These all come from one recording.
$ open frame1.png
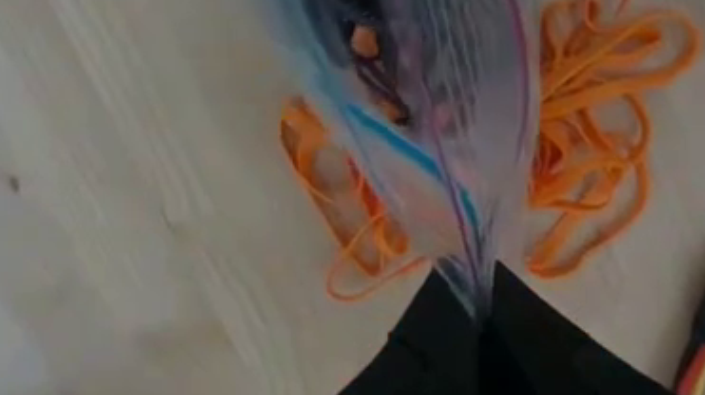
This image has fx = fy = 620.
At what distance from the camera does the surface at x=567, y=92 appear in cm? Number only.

23.1

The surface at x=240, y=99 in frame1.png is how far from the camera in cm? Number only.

25.5

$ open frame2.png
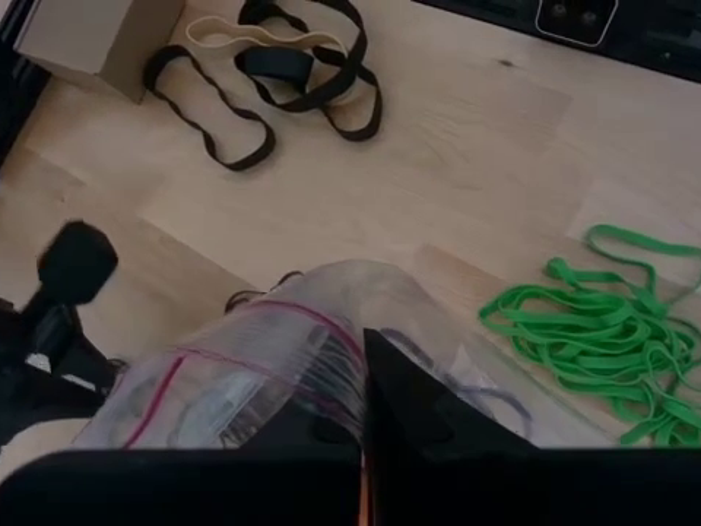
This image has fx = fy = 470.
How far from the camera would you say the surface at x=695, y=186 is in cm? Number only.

28.7

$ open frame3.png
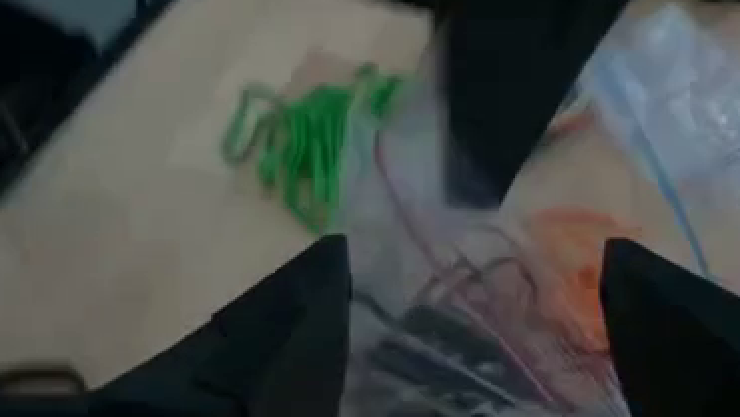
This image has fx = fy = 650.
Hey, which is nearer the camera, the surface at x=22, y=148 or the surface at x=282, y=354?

surface at x=282, y=354

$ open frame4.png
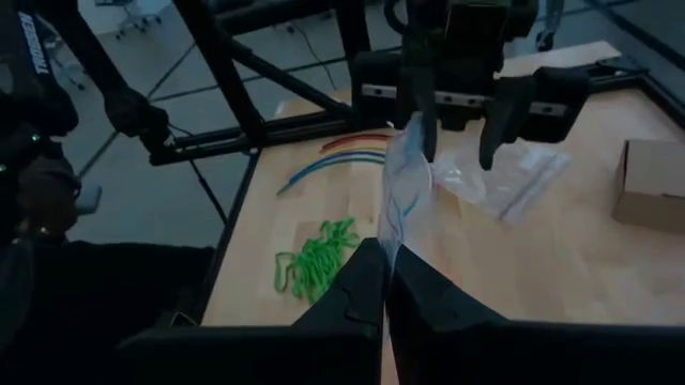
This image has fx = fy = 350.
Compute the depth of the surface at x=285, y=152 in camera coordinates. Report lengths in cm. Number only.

72.6

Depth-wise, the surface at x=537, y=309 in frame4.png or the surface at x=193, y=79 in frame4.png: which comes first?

surface at x=537, y=309 in frame4.png

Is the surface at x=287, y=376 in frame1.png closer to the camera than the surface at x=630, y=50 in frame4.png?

Yes

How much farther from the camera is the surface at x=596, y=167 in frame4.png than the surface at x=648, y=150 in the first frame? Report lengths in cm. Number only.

27.0

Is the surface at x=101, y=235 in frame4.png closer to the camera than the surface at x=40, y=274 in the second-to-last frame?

No

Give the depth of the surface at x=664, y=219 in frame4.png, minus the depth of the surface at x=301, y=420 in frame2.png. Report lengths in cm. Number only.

34.7

